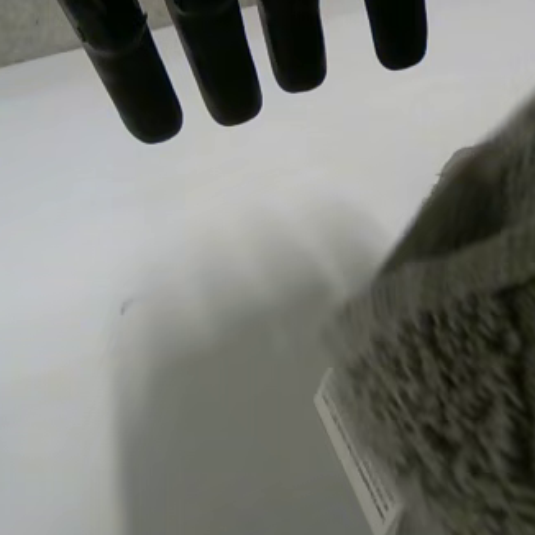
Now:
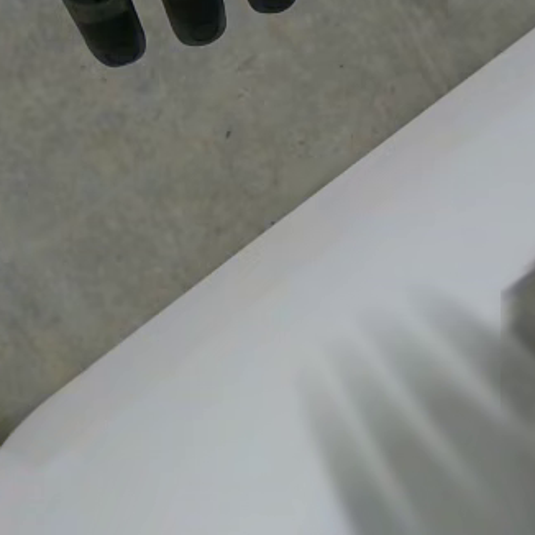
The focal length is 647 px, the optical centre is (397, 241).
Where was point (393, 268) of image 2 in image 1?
[56, 129]
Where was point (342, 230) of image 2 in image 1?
[57, 86]
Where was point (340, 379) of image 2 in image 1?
out of view
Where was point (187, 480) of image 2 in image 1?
out of view
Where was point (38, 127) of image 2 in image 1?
out of view
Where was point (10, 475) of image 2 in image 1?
out of view
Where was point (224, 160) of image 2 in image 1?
out of view
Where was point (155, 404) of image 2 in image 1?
out of view
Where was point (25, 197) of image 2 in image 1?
out of view
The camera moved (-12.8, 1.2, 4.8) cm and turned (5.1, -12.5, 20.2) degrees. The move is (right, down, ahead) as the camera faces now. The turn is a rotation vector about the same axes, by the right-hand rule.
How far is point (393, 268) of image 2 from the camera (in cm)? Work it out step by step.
In image 1: (56, 129)
Lens distortion: small
Without the rotation = (56, 129) rotated by (-5.1, 12.5, -20.2) degrees = (213, 283)
Shift in x = 213 - 393 = -180 px
Pixels from centre = 213 - 397 = -184 px
Depth = (focal length * move right - pixels from centre * move ahead) / shift = (647 * (-12.8) - (-184) * 4.8) / (-180) = (-8281.6 - (-883.2)) / (-180) = -7398.4 / (-180) = 41.1 cm
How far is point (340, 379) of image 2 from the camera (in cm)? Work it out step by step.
In image 1: out of view, so can't triangulate
Estimated depth ≈ 33.2 cm
